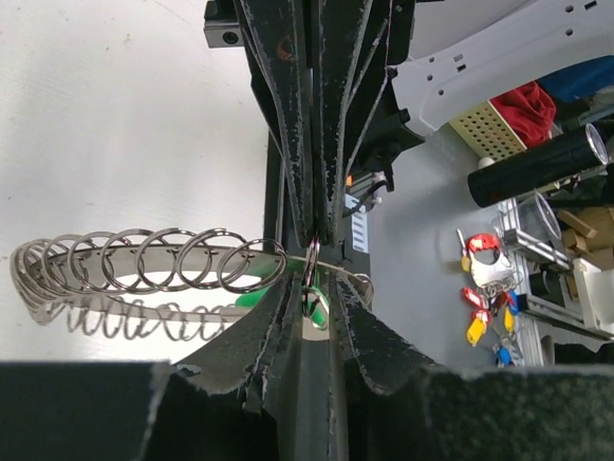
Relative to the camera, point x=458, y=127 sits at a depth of 82.0 cm.
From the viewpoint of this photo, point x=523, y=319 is 79.5 cm away.
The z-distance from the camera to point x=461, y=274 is 70.1 cm.
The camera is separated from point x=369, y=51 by 15.5 cm.
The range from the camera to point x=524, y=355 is 76.1 cm.
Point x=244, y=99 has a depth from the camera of 51.3 cm.
